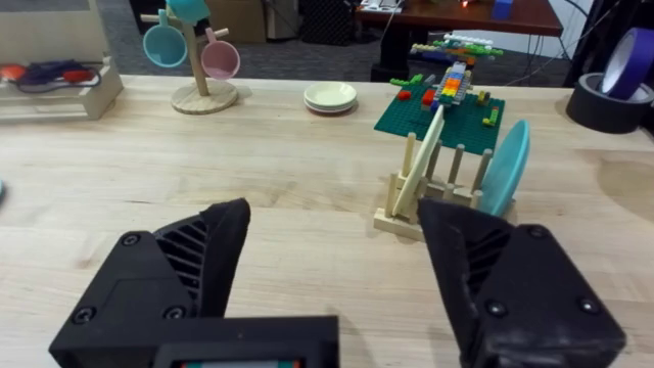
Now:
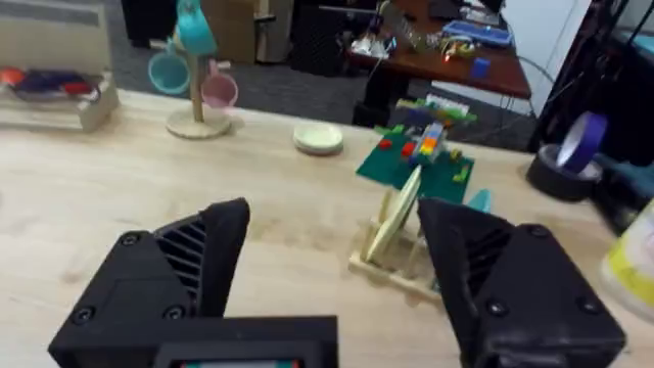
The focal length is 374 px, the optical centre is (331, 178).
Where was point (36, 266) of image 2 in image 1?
[50, 254]
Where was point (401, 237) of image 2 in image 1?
[428, 188]
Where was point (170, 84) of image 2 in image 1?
[168, 59]
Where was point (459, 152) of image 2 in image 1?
[487, 94]
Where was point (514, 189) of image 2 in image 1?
[553, 126]
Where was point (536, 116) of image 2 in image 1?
[570, 56]
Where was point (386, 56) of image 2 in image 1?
[399, 10]
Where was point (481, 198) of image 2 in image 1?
[516, 131]
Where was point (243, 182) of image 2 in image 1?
[255, 150]
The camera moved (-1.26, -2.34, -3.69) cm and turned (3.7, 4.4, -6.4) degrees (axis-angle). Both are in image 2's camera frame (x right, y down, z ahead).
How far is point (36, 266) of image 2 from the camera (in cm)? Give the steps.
Same point in image 1: (50, 254)
Lens distortion: small
With the camera's turn undone = (50, 254) rotated by (-3.7, -4.4, 6.4) degrees = (-11, 249)
Disparity in x = -11 - 36 = -47 px
Pixels from centre = -11 - 331 = -342 px
Depth = (focal length · move right - pixels from centre · move ahead) / disparity = (374 · (-1.26) - (-342) · (-3.69)) / (-47) = (-471.24 - 1261.98) / (-47) = -1733.22 / (-47) = 36.9 cm
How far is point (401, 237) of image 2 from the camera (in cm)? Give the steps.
Same point in image 1: (428, 188)
Lens distortion: small
With the camera's turn undone = (428, 188) rotated by (-3.7, -4.4, 6.4) degrees = (395, 221)
Disparity in y = 221 - 237 = -16 px
Pixels from centre = 221 - 178 = 43 px
Depth = (focal length · move down - pixels from centre · move ahead) / disparity = (374 · (-2.34) - 43 · (-3.69)) / (-16) = (-875.16 - (-158.67)) / (-16) = -716.49 / (-16) = 44.8 cm
